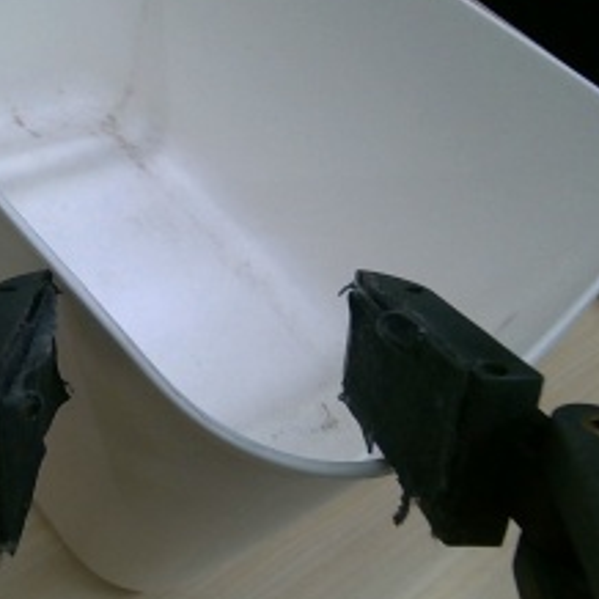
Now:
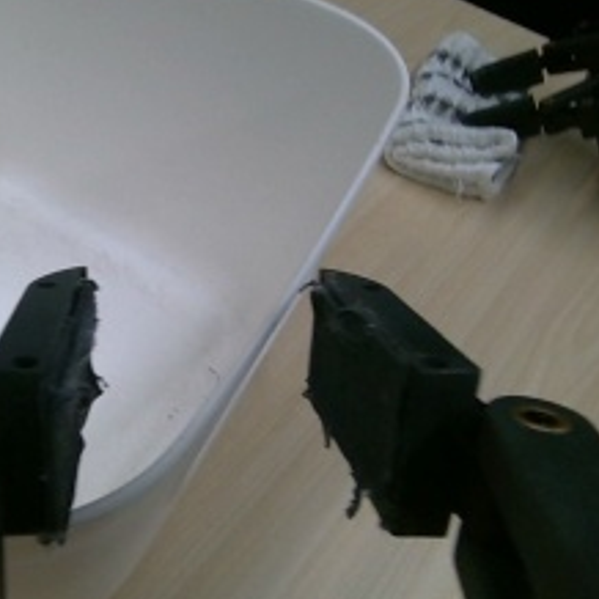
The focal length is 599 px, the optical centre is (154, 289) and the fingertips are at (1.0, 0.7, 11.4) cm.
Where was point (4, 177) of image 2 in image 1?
[171, 160]
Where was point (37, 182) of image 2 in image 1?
[201, 174]
